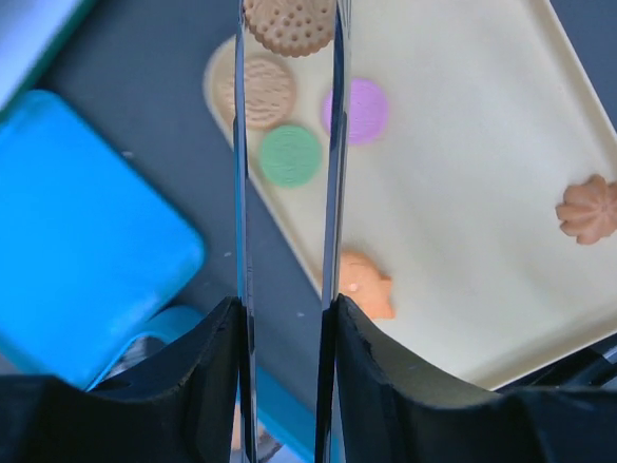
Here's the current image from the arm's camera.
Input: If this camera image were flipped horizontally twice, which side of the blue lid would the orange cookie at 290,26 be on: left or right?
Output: right
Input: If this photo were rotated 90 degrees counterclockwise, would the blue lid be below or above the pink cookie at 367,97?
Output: below
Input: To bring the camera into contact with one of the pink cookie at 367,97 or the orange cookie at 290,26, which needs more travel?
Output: the pink cookie
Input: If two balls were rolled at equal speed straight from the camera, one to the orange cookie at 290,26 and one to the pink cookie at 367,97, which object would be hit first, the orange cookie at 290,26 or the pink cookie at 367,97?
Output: the orange cookie
